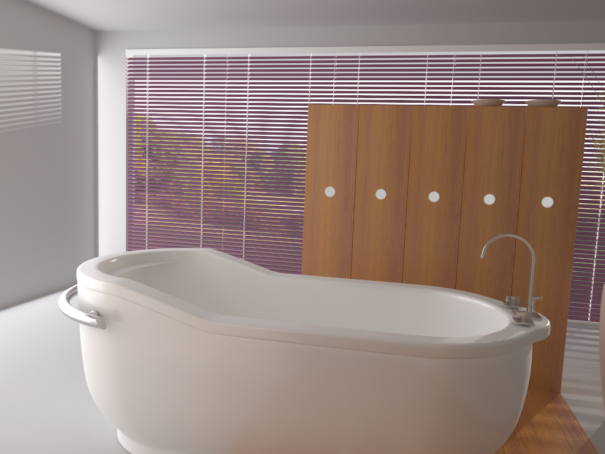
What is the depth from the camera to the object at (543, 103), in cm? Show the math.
Opposite edges: (526, 102), (560, 102)
Physical span across the view ≈ 18.2 cm
Span in pixels = 560 − 526 = 34 px
Focal length ≈ 520 px
Distance = focal length × physical span / span in pixels = 520 × 18.2 / 34 = 278.4 cm
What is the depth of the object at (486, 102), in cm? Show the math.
Opposite edges: (472, 102), (504, 102)
Physical span across the view ≈ 17.4 cm
Span in pixels = 504 − 472 = 32 px
Distance = focal length × physical span / span in pixels = 520 × 17.4 / 32 = 282.8 cm
